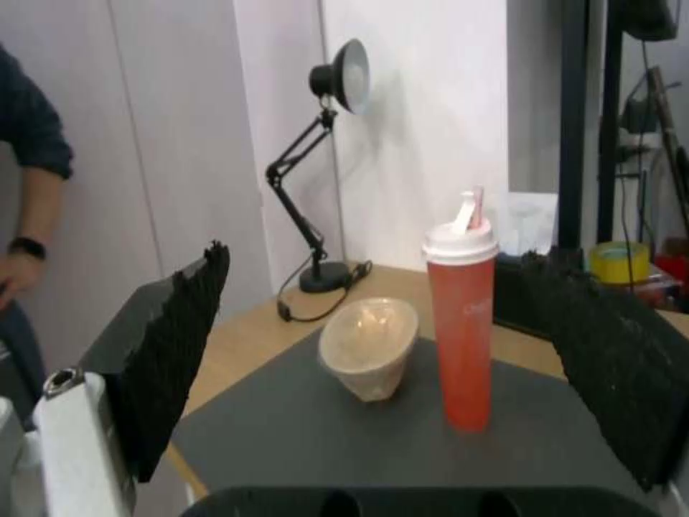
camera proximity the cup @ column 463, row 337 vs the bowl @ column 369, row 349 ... cup
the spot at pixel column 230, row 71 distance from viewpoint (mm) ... 1267
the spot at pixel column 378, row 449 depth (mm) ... 441
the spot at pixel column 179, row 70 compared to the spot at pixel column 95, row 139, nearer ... spot at pixel column 95, row 139
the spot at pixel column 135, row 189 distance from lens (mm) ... 1066
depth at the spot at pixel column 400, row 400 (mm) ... 513
